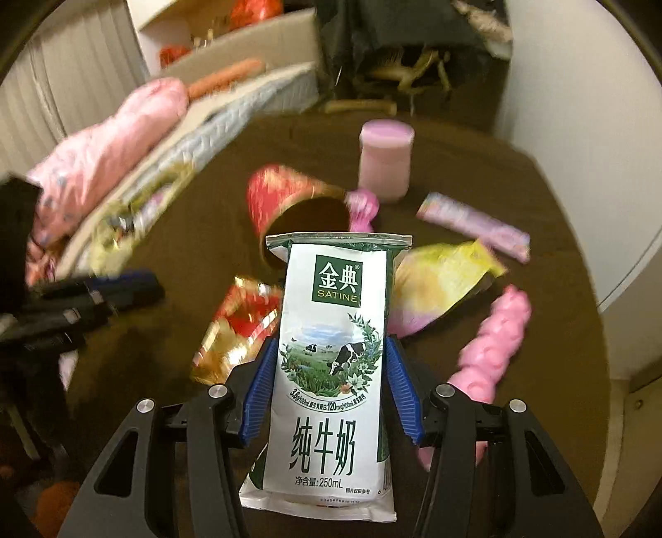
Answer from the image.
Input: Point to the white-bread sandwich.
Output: can't see any white-bread sandwich
